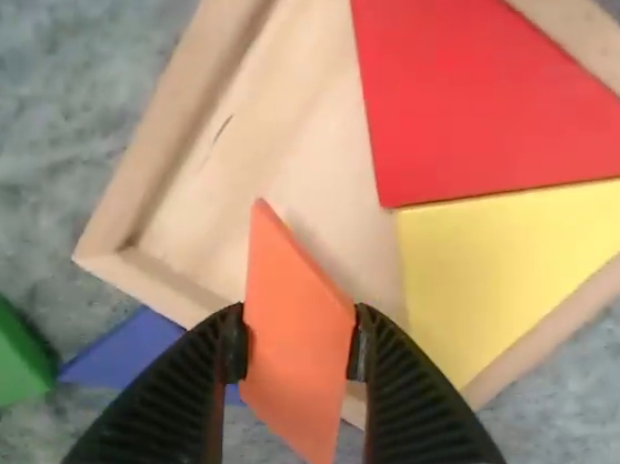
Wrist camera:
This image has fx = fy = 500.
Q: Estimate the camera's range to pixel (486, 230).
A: 134 millimetres from the camera.
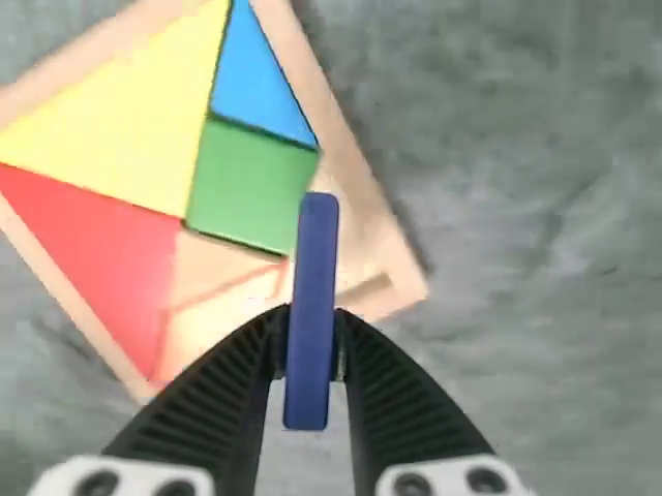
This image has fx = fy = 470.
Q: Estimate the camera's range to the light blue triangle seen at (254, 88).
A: 142 millimetres from the camera.
